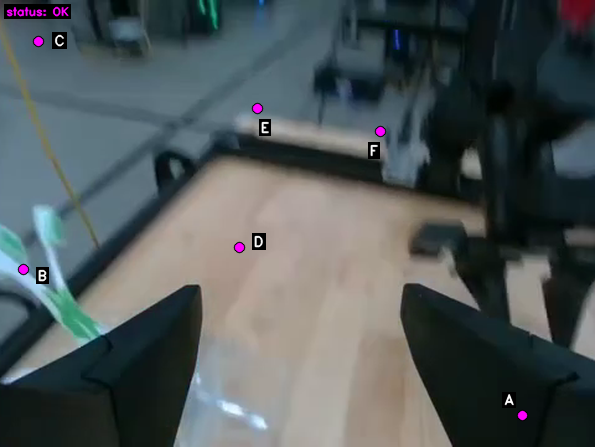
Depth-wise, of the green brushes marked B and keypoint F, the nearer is the green brushes marked B.
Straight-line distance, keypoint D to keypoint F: 248.6 cm.
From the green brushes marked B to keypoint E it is 287.8 cm.
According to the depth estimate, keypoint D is 50.8 cm from the camera.
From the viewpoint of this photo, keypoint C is 400.8 cm away.
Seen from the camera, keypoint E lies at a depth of 299.2 cm.
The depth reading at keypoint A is 6.6 cm.
